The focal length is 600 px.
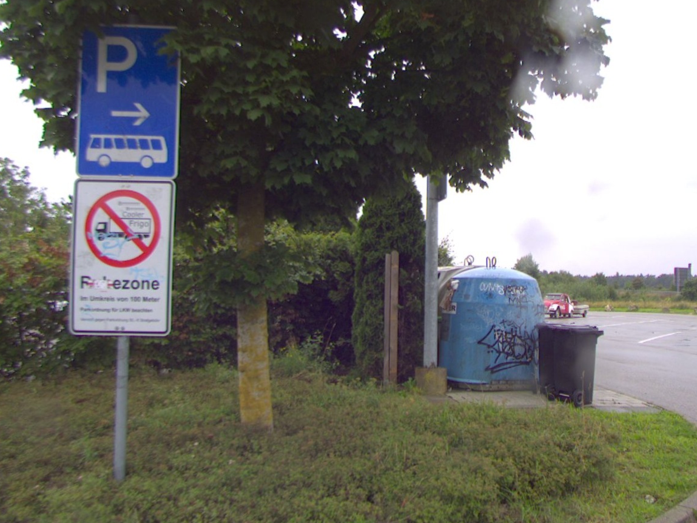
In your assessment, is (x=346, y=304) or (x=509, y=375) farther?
(x=346, y=304)

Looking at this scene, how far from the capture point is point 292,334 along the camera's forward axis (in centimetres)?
959

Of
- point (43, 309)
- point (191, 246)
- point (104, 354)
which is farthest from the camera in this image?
point (104, 354)

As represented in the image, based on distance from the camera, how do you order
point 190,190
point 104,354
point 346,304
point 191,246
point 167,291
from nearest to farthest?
point 167,291 < point 190,190 < point 191,246 < point 104,354 < point 346,304

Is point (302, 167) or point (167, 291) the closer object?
point (167, 291)

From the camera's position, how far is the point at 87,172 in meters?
3.76

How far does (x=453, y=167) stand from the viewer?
18.4 feet

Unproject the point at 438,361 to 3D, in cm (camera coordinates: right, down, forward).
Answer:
(122, 130, 795)

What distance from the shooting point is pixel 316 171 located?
418 cm

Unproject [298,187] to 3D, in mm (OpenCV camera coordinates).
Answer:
(-345, -510, 4389)

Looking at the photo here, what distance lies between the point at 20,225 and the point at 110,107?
83 centimetres

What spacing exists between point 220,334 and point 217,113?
530cm

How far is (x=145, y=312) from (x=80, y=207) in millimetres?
707

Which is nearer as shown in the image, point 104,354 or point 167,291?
point 167,291

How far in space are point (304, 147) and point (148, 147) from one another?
0.94m

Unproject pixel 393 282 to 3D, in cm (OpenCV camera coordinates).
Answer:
(62, 27, 816)

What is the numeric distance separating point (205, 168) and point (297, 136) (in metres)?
0.63

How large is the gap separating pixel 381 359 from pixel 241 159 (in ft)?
15.6

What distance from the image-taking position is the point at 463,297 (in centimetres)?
805

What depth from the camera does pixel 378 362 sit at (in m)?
8.16

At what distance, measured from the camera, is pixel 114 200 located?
3735 mm

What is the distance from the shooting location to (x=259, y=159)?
14.0 ft

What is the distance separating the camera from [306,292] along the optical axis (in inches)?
386
